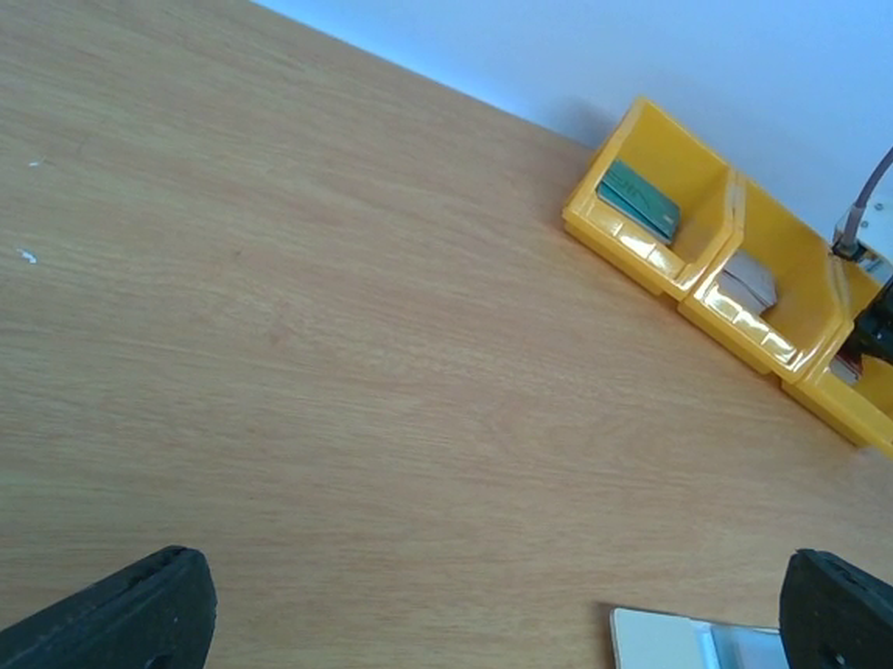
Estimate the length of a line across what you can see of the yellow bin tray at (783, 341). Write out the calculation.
Physical size ≈ 12.8 cm
Edges: (722, 251), (841, 343)
Size in pixels = √((841 - 722)² + (343 - 251)²) = 150 px
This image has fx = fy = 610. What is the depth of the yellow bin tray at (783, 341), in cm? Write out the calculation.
Distance from the camera = focal length · physical size / size in pixels = 610 · 12.8 / 150 = 52.1 cm
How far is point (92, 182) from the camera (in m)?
0.309
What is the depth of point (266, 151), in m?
0.387
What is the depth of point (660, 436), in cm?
42.1
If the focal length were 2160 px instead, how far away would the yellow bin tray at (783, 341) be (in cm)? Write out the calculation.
Distance from the camera = focal length · physical size / size in pixels = 2160 · 12.8 / 150 = 184.3 cm
